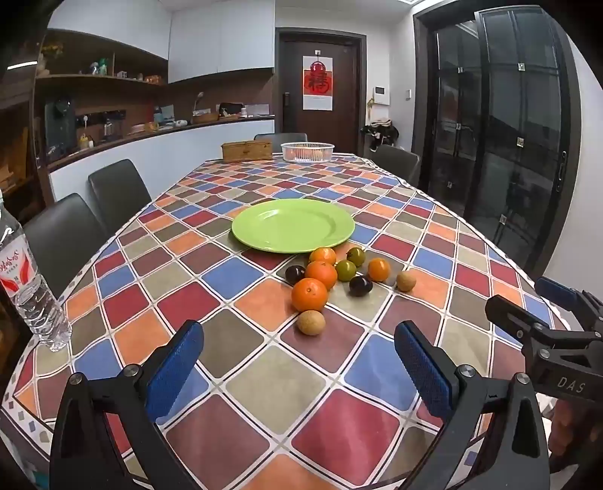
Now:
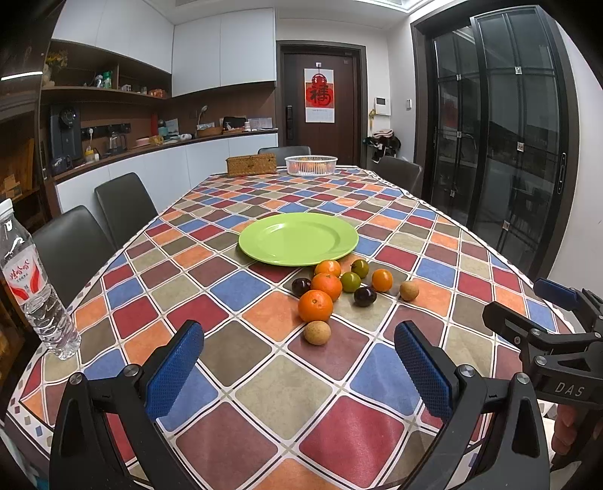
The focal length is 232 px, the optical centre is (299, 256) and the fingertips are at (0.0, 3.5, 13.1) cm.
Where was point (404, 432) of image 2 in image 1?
[399, 428]
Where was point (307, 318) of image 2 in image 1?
[301, 307]
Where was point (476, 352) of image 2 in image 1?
[474, 346]
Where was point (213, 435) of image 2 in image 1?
[204, 429]
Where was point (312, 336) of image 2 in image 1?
[306, 326]
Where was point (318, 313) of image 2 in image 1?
[312, 302]
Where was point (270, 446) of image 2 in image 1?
[262, 441]
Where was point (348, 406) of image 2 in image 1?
[342, 400]
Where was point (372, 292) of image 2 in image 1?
[368, 282]
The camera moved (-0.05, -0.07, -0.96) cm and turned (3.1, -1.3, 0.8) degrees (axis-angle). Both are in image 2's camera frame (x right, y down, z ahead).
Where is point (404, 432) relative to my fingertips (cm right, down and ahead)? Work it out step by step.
Match in image 1: (399, 428)
Lens distortion: too large to triangulate
Depth by eye ≈ 14.1 cm
Right of the camera ≈ 9.0 cm
Down from the camera ≈ 15.2 cm
From the fingertips = (right, down, depth) - fingertips = (9.0, 15.2, 14.1) - (0.0, 3.5, 13.1) = (9.0, 11.7, 1.0) cm
Would closing now pinch that exact spot? no
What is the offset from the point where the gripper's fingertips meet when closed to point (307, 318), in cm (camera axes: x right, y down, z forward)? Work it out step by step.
Match in image 1: (301, 307)
Lens distortion: small
Without the rotation = (301, 307) rotated by (-3.1, 1.3, -0.8) degrees = (307, 320)
Shift in y = 320 - 318 = 2 px, too small to triangulate
Depth by eye ≈ 25.0 cm
Right of the camera ≈ 0.9 cm
Down from the camera ≈ 6.9 cm
From the fingertips = (right, down, depth) - fingertips = (0.9, 6.9, 25.0) - (0.0, 3.5, 13.1) = (0.9, 3.4, 11.9) cm
Would closing now pinch that exact spot? no
